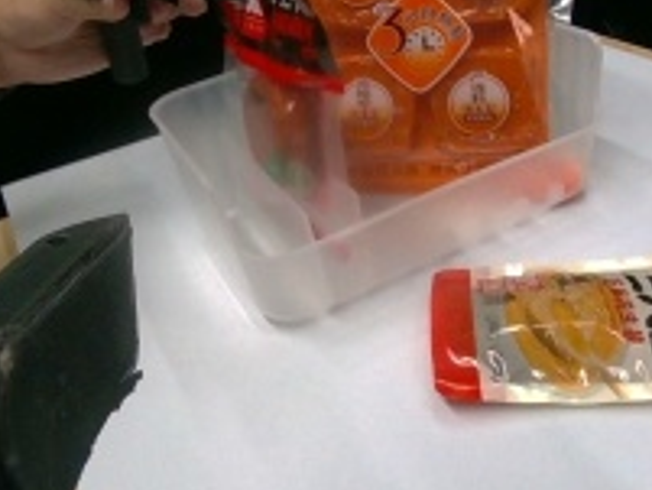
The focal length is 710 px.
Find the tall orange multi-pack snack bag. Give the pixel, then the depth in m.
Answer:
(423,17), 0.408 m

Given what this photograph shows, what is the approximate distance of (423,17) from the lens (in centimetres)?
40.8

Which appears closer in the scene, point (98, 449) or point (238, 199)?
point (98, 449)

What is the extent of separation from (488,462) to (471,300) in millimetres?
82

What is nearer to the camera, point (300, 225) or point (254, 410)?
point (254, 410)

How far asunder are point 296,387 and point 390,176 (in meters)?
0.164

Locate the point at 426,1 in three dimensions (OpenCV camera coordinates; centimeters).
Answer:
(5.9, -14.2, 40.6)

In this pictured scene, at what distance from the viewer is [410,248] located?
372 mm

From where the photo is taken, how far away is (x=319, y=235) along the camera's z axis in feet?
1.159

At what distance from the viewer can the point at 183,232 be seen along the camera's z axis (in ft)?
1.519

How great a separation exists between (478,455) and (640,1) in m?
1.537

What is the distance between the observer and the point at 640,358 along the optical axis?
29.6cm

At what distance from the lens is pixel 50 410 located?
73 mm

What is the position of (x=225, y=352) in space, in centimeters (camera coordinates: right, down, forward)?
(-5.1, 5.4, 36.2)

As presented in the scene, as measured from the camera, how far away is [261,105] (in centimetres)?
35.8

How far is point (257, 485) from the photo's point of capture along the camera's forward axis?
29.2cm

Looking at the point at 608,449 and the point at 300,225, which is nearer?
the point at 608,449

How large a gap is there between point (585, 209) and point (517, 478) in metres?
0.193
